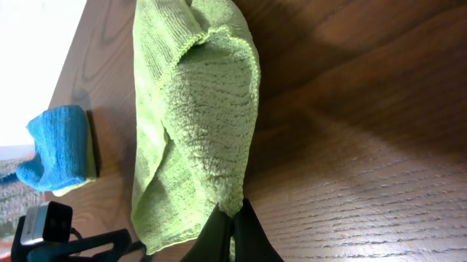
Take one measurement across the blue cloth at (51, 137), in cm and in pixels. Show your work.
True span ≈ 13.9 cm
Edges: (51, 190), (52, 109)
Apparent span = √((52 - 51)² + (190 - 109)²) = 81 px
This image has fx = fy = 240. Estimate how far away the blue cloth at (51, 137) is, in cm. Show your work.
Depth = focal length × true span / apparent span = 240 × 13.9 / 81 = 41.2 cm
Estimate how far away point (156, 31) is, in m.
0.160
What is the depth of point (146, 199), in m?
0.258
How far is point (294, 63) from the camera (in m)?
0.151
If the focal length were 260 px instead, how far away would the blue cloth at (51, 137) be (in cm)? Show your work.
Depth = focal length × true span / apparent span = 260 × 13.9 / 81 = 44.6 cm
